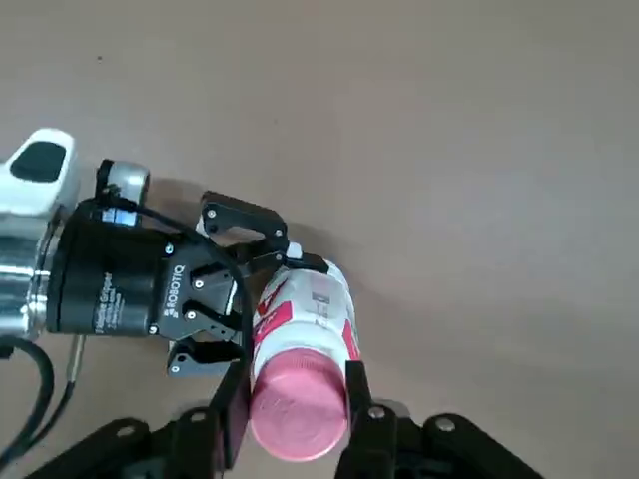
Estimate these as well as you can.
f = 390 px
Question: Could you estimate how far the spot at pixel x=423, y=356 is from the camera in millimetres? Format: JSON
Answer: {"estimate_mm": 349}

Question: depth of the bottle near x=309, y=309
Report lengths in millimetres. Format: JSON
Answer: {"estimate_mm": 186}

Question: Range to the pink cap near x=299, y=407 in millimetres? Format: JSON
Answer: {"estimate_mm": 134}

